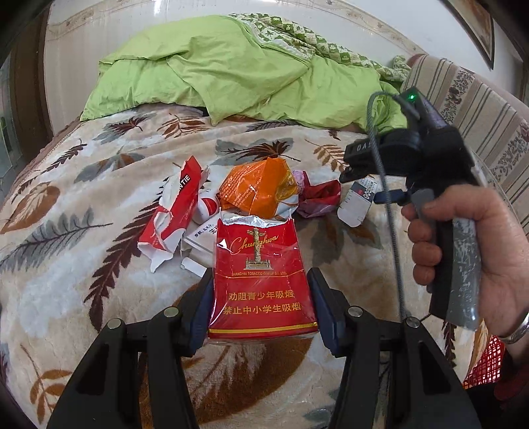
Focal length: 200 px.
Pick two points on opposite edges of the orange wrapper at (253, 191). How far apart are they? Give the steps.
Actual size: about 7.6 cm
Opposite edges: (219, 201), (295, 180)
Size in the image = sqrt((295 - 219)^2 + (201 - 180)^2) = 79 px
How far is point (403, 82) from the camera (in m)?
0.494
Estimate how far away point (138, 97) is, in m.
0.374
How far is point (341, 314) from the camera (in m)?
0.076
